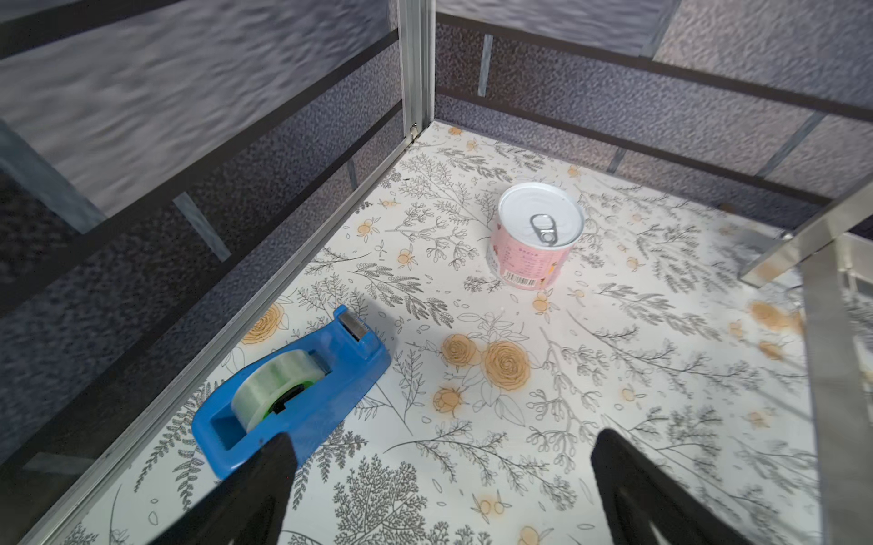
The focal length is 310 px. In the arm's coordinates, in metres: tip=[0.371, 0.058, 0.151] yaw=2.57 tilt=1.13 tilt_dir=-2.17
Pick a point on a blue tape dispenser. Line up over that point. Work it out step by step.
Blue tape dispenser: pixel (292, 396)
Spot straight below the gripper: (430, 488)
Error right in the image ≈ -0.089 m
Error up in the image ≈ 0.043 m
Image right, in the arm's axes = (cos(yaw), sin(yaw)) = (cos(2.57), sin(2.57)) = (-0.841, 0.541)
Image up, in the arm's axes = (-sin(yaw), cos(yaw)) = (-0.541, -0.841)
Move = error right × image right + error up × image up = -0.089 × (-0.841, 0.541) + 0.043 × (-0.541, -0.841) = (0.052, -0.084) m
Target = tip + move = (0.371, 0.058) + (0.052, -0.084) = (0.423, -0.026) m
Length of the move = √(0.052² + (-0.084)²) = 0.099 m
Lined up before moving (within 0.02 m)? 0.099 ≥ 0.02, so no
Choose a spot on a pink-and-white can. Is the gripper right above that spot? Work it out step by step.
Pink-and-white can: pixel (538, 236)
Spot straight below the gripper: (430, 488)
Error right in the image ≈ 0.086 m
Error up in the image ≈ 0.157 m
Image right, in the arm's axes = (cos(yaw), sin(yaw)) = (cos(2.57), sin(2.57)) = (-0.841, 0.541)
Image up, in the arm's axes = (-sin(yaw), cos(yaw)) = (-0.541, -0.841)
Move = error right × image right + error up × image up = 0.086 × (-0.841, 0.541) + 0.157 × (-0.541, -0.841) = (-0.157, -0.086) m
Target = tip + move = (0.371, 0.058) + (-0.157, -0.086) = (0.214, -0.028) m
Length of the move = √((-0.157)² + (-0.086)²) = 0.179 m
Lined up (within 0.02 m)? 0.179 ≥ 0.02, so no
